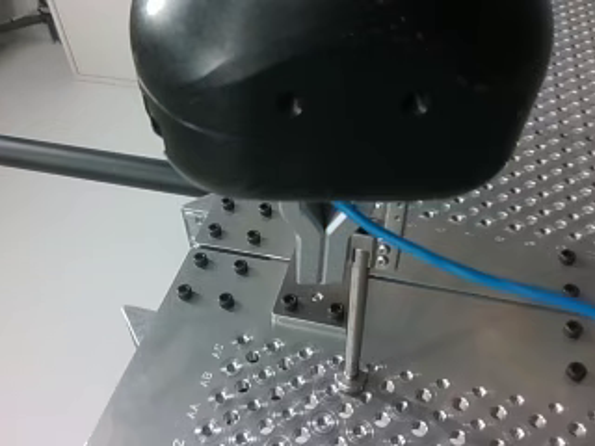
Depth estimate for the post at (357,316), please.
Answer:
28.0 centimetres.
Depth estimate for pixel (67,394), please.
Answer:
108.5 centimetres.
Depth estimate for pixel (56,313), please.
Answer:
121.5 centimetres.
